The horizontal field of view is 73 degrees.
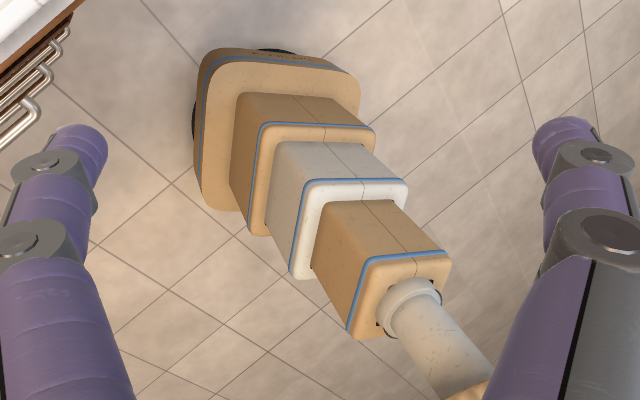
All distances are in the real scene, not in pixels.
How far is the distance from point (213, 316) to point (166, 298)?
0.248 metres

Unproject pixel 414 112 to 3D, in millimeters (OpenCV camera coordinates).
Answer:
(394, -364, 1794)

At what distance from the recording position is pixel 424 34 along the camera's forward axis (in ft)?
5.335

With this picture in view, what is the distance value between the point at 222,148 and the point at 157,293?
78.3 cm

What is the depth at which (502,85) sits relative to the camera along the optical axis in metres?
1.903

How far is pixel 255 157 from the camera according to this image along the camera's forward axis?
1104 mm

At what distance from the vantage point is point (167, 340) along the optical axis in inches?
75.42

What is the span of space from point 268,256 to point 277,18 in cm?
97.6

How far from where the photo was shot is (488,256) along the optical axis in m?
2.537

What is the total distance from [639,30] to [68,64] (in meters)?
2.427

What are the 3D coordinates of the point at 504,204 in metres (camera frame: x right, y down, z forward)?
(1.003, 0.024, 2.342)

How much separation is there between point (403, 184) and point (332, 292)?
0.298m

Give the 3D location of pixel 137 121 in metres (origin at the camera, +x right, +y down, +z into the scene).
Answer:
(-0.589, -0.253, 1.390)

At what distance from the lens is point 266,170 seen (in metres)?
1.102

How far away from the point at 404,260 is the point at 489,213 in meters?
1.731

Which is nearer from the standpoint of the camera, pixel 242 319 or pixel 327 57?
pixel 327 57

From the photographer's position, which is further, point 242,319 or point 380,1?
point 242,319

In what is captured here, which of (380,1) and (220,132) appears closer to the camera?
(220,132)

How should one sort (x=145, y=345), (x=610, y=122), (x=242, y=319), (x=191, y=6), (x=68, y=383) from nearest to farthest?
(x=68, y=383) → (x=191, y=6) → (x=145, y=345) → (x=242, y=319) → (x=610, y=122)

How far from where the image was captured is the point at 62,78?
49.17 inches

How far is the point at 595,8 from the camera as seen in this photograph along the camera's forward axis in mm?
1881

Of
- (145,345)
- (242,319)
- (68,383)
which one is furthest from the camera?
(242,319)

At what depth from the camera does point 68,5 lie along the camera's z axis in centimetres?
46.0
